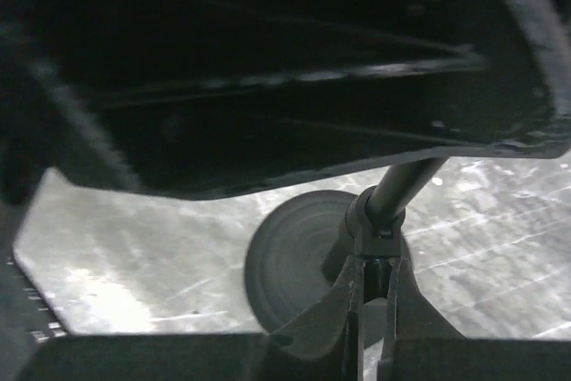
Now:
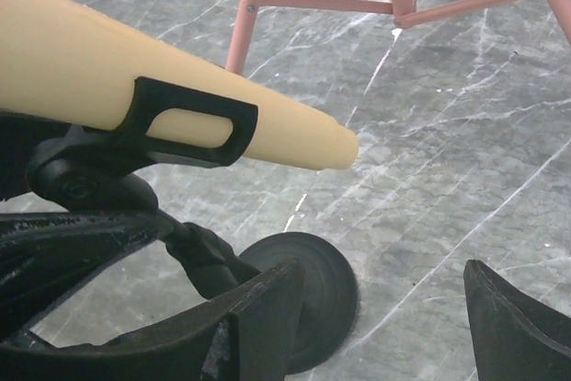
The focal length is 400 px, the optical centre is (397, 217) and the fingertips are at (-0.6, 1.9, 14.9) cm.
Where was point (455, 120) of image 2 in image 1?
[568, 206]
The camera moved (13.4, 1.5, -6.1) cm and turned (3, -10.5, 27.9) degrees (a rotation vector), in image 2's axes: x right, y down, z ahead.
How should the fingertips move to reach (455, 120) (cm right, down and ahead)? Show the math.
Match in image 1: (568, 206)
Lens distortion: small
Corrected for the turn = (568, 206) rotated by (-3, 10.5, -27.9) degrees = (636, 121)
Shift in x = 636 - 455 = 181 px
Pixels from centre = 636 - 397 = 239 px
Depth = (focal length × move right - pixels from centre × move ahead) / shift = (400 × 13.4 - 239 × (-6.1)) / 181 = (5360 - (-1457.9)) / 181 = 6817.9 / 181 = 37.7 cm
Right of the camera = (x - centre x) × depth / focal length = (455 - 397) × 37.7 / 400 = 5.5 cm
Down from the camera = (y - centre y) × depth / focal length = (120 - 217) × 37.7 / 400 = -9.1 cm
Offset = (right, down, depth) - fingertips = (5.5, -9.1, 37.7) - (-0.6, 1.9, 14.9) = (6.1, -11.0, 22.8) cm
Between the fingers? no
